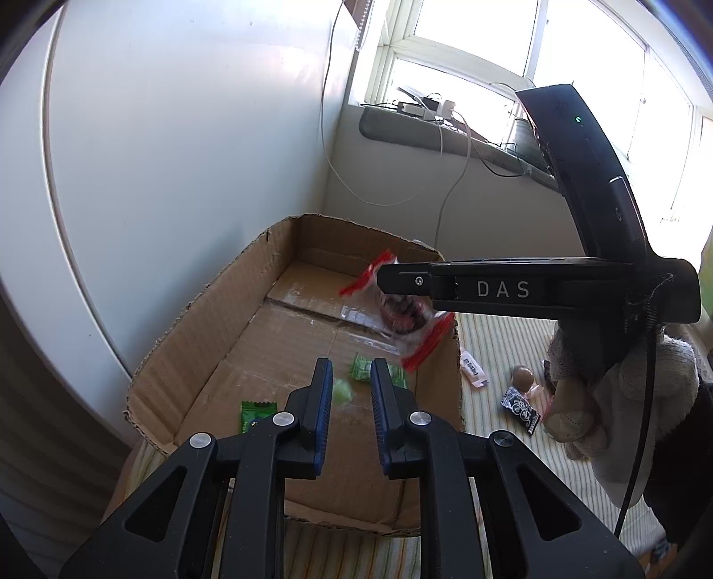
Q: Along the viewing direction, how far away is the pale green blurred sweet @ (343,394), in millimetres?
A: around 194 millimetres
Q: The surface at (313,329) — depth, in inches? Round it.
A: around 9 inches
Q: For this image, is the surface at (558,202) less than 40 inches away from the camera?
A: yes
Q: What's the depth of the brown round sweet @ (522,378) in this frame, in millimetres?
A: around 229 millimetres
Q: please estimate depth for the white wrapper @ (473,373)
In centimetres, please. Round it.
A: around 23 centimetres
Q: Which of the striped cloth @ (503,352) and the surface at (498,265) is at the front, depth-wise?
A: the surface at (498,265)
